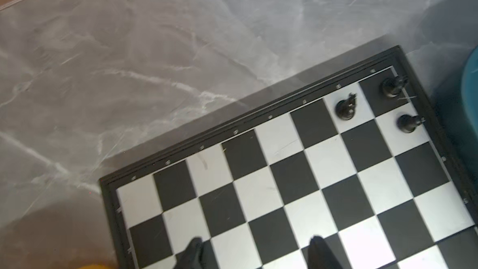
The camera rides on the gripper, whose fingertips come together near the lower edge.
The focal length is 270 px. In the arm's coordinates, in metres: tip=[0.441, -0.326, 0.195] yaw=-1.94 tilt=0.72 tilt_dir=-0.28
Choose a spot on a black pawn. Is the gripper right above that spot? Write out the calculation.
Black pawn: at (345, 106)
Going straight down, the gripper lands at: (268, 204)
Error right in the picture: about 0.070 m
Error up in the picture: about 0.077 m
Picture right, in the arm's axes = (cos(yaw), sin(yaw)) = (cos(-1.94), sin(-1.94)) = (-0.361, -0.933)
Picture up, in the arm's axes = (-sin(yaw), cos(yaw)) = (0.933, -0.361)
Move = error right * picture right + error up * picture up = 0.070 * (-0.361, -0.933) + 0.077 * (0.933, -0.361) = (0.047, -0.093) m
New position = tip + move = (0.441, -0.326) + (0.047, -0.093) = (0.488, -0.419) m
Distance to move = sqrt(0.047^2 + (-0.093)^2) = 0.104 m
Lined up (within 0.02 m)? 0.104 >= 0.02, so no
